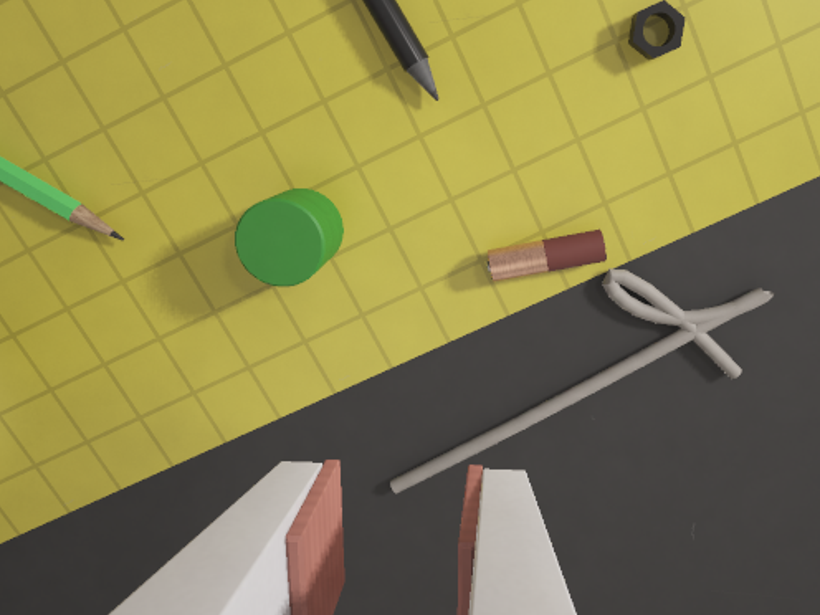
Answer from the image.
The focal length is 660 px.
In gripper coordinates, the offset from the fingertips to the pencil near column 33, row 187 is 19.0 centimeters to the left, 1.3 centimeters up and 20.6 centimeters forward.
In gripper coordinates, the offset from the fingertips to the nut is 7.6 centimeters to the right, 7.5 centimeters up and 21.5 centimeters forward.
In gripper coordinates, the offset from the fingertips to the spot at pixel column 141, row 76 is 14.4 centimeters to the left, 5.8 centimeters up and 21.7 centimeters forward.
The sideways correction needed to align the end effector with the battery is 2.6 centimeters to the right.
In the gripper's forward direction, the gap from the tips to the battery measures 20.8 centimeters.
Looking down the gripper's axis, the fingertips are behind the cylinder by 18.4 centimeters.
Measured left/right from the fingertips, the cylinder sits 7.5 centimeters to the left.
